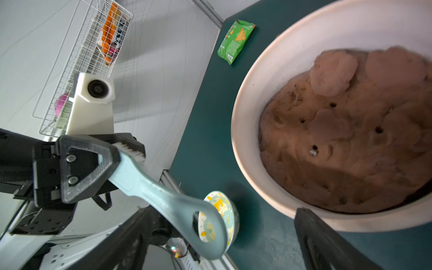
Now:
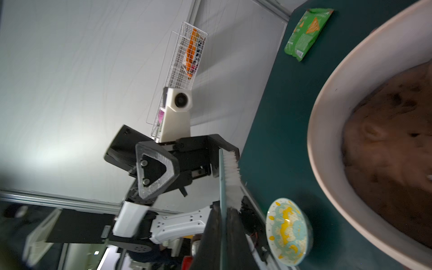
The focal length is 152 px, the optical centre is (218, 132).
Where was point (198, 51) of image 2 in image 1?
[119, 32]
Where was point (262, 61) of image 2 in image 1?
[196, 61]
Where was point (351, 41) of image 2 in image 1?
hidden
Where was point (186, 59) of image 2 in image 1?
[102, 38]
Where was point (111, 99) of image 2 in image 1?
out of view
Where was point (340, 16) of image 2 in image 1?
[259, 31]
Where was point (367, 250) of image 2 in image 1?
[277, 222]
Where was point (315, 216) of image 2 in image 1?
[241, 203]
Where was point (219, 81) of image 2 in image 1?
[150, 73]
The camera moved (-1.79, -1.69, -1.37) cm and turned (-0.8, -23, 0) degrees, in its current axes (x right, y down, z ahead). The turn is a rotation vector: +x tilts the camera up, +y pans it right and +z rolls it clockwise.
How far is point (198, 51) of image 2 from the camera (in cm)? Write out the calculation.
In image 1: (119, 32)
Lens distortion: small, but non-square pixels can throw off triangulation
Estimated depth: about 51.9 cm
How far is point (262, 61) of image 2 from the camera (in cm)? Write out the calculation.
In image 1: (196, 61)
Lens distortion: small, but non-square pixels can throw off triangulation
Estimated depth: about 70.8 cm
